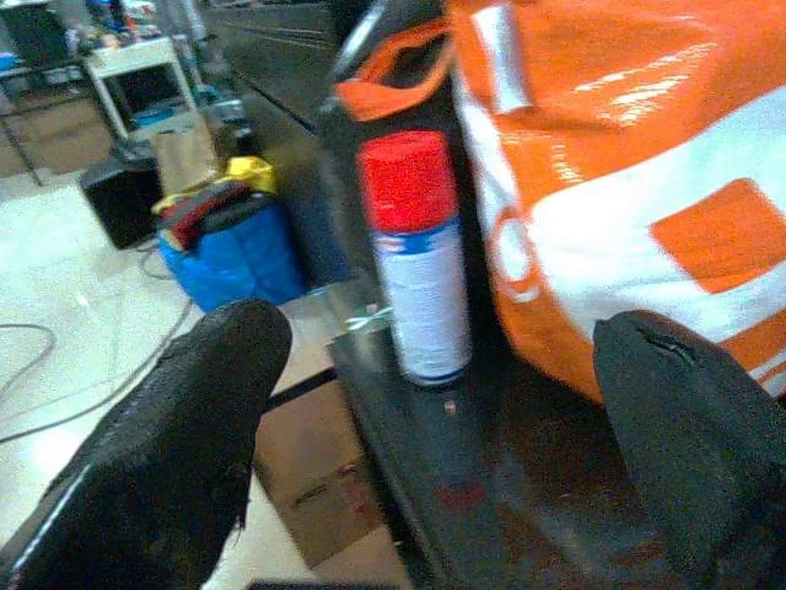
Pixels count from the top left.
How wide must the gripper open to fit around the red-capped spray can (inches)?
2.5

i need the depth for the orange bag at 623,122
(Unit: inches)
9.3

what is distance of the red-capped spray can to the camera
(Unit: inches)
12.7

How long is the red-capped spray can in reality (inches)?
8.0

